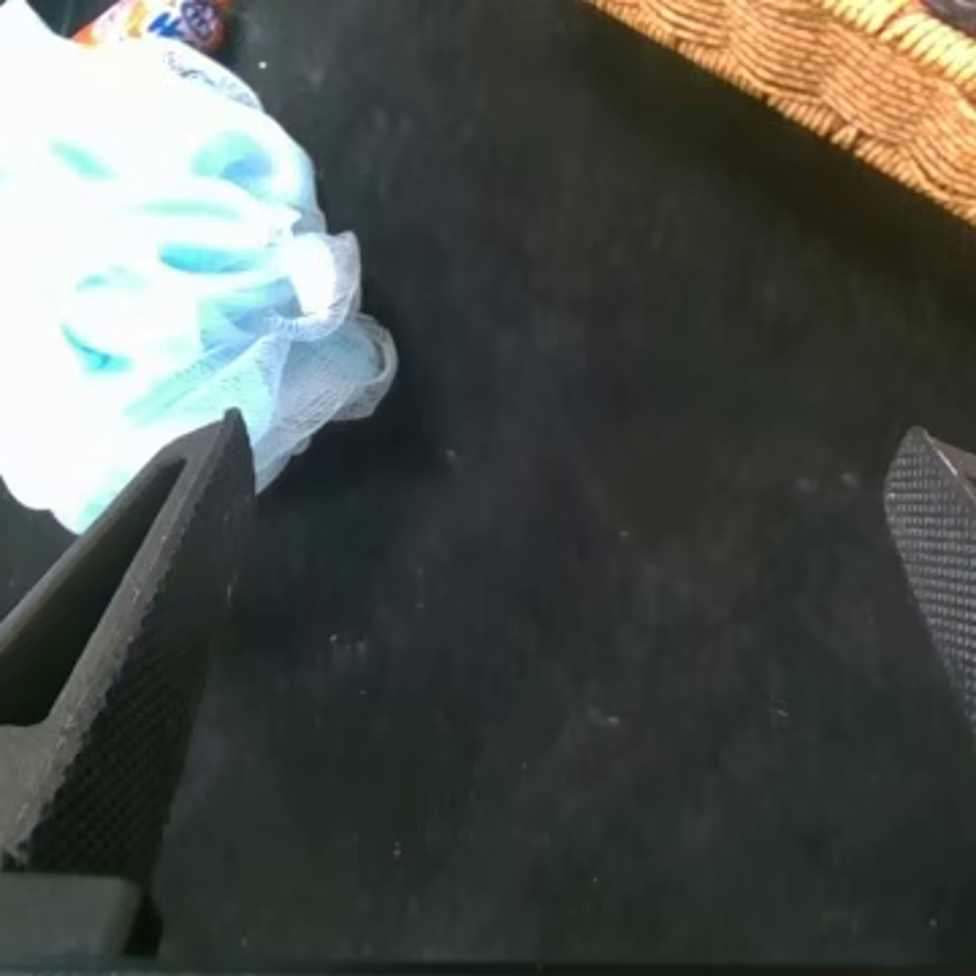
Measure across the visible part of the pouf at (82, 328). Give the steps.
True span: about 12.4 cm
Edges: (4, 480), (218, 67)
Span in the image = sqrt((218 - 4)^2 + (480 - 67)^2) = 465 px
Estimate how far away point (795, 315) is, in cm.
25.9
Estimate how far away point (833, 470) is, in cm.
25.3
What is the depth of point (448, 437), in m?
0.28
